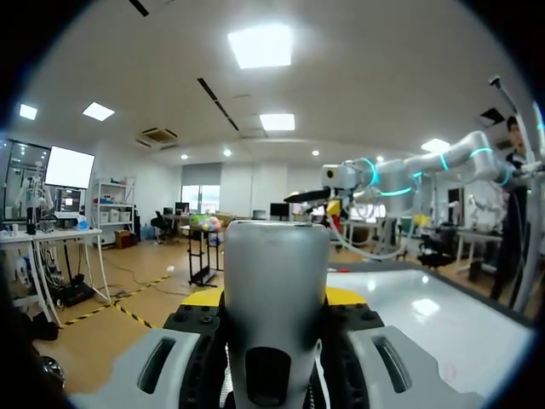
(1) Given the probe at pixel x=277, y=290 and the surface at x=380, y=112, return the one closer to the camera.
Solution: probe at pixel x=277, y=290
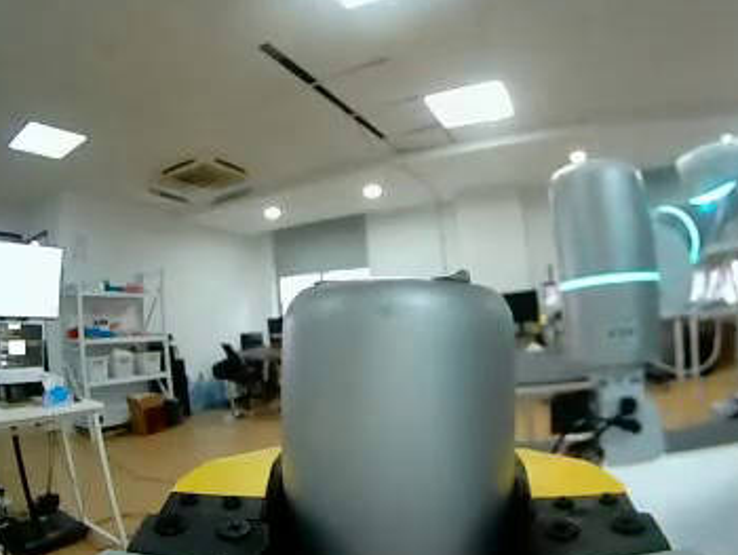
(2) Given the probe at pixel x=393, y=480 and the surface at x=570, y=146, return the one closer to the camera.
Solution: probe at pixel x=393, y=480
